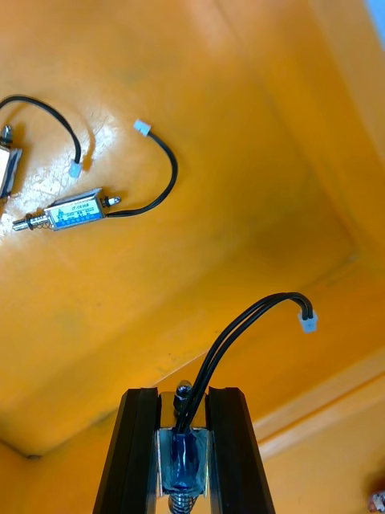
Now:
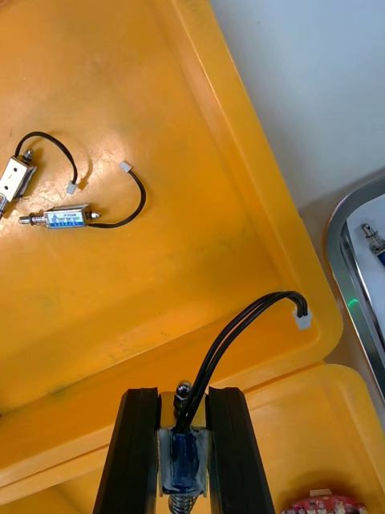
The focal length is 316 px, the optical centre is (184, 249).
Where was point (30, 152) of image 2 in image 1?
[9, 129]
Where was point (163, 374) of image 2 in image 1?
[233, 384]
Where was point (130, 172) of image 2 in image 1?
[150, 134]
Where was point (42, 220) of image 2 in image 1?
[43, 220]
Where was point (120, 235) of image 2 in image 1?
[148, 222]
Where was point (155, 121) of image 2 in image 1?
[172, 56]
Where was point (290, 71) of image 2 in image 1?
out of view
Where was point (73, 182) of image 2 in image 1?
[76, 161]
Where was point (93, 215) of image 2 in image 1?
[111, 201]
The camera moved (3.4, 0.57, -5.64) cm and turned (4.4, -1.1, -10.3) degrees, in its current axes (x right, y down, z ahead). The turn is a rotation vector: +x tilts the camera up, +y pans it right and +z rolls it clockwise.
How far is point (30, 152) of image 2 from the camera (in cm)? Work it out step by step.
In image 1: (9, 129)
Lens distortion: small
With the camera's turn undone = (9, 129) rotated by (-4.4, 1.1, 10.3) degrees = (43, 130)
Disparity in y = 130 - 152 = -22 px
Pixels from centre = 130 - 249 = -119 px
Depth = (focal length * move down - pixels from centre * move ahead) / disparity = (316 * 0.57 - (-119) * (-5.64)) / (-22) = (180.12 - 671.16) / (-22) = -491.04 / (-22) = 22.3 cm
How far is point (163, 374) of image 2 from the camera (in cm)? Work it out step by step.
In image 1: (233, 384)
Lens distortion: small
With the camera's turn undone = (233, 384) rotated by (-4.4, 1.1, 10.3) degrees = (213, 422)
Disparity in x = 213 - 163 = 50 px
Pixels from centre = 213 - 184 = 29 px
Depth = (focal length * move right - pixels from centre * move ahead) / disparity = (316 * 3.4 - 29 * (-5.64)) / 50 = (1074.4 - (-163.56)) / 50 = 1237.96 / 50 = 24.8 cm
